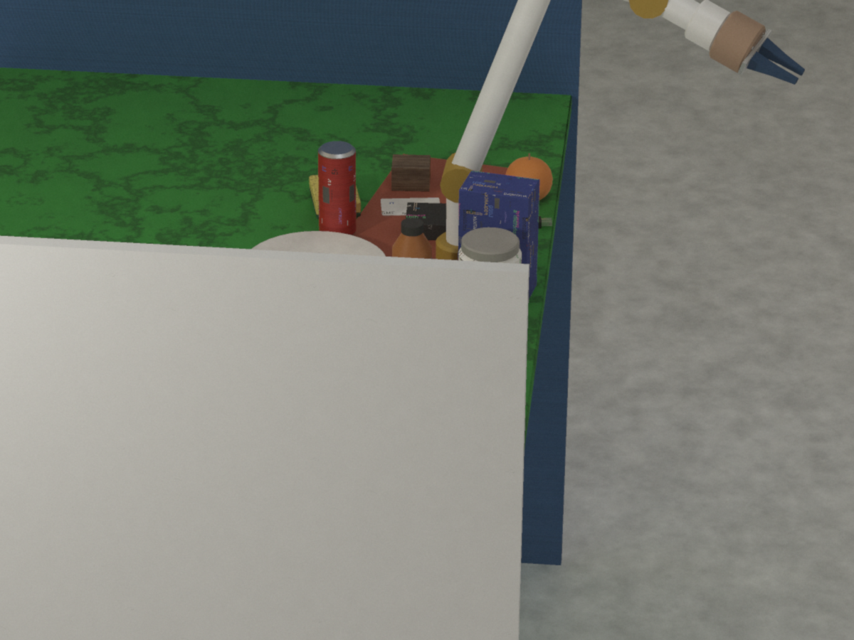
How much distance separates the camera from the can at [337, 188] in m? Leave out the unit. -> 3.80
Distance between the block at [410, 173] and the can at [337, 188] please
Measure in m. Leave out the unit. -> 0.20
Check whether the distance from the camera to the point at [436, 244] is below 6.2 meters. -> yes
what depth is the block at [410, 173] at
Measure in m. Leave out the unit. -> 3.97
How much distance lies between the point at [389, 212] and the point at [342, 184], point to point in m? Leave out the unit. -> 0.14
Depth reading at the point at [509, 104] in m? Leave out the unit. -> 4.26
The point at [342, 184] or the point at [283, 383]: which one is farther away from the camera? -> point at [342, 184]
Measure how far the point at [509, 104] and the point at [283, 383] are from each other. Measure in m. Leave out the unit. -> 1.22
